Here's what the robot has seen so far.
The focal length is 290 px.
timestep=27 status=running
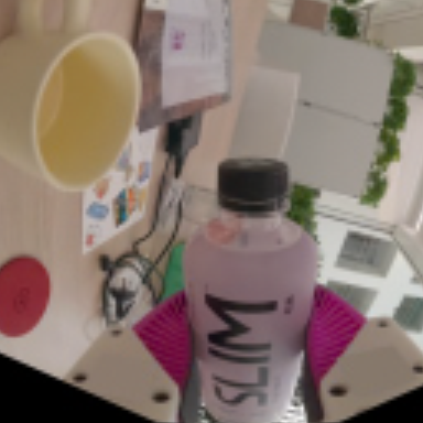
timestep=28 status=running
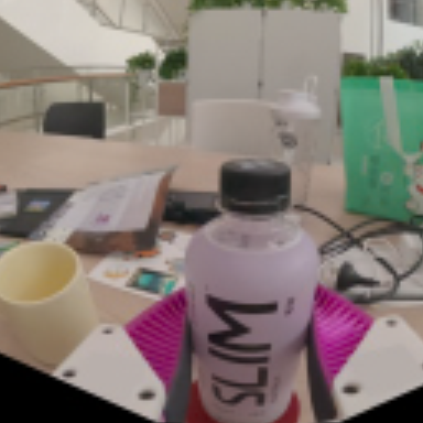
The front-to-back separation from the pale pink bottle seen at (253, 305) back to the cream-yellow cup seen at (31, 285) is 0.15 m.
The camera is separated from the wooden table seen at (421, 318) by 0.24 m.
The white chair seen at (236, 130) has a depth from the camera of 0.92 m.
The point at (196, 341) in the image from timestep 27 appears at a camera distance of 0.11 m.
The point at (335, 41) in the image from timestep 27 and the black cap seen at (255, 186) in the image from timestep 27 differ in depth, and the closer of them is the black cap seen at (255, 186) in the image from timestep 27.
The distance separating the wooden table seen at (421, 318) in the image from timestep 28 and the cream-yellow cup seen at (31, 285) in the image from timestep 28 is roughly 0.42 m.
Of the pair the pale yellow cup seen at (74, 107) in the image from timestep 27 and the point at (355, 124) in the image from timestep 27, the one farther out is the point at (355, 124) in the image from timestep 27.
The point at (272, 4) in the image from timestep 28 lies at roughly 2.28 m from the camera.
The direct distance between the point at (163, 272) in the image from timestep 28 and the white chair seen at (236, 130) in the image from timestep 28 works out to 0.67 m.
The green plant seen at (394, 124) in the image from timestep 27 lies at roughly 2.41 m from the camera.
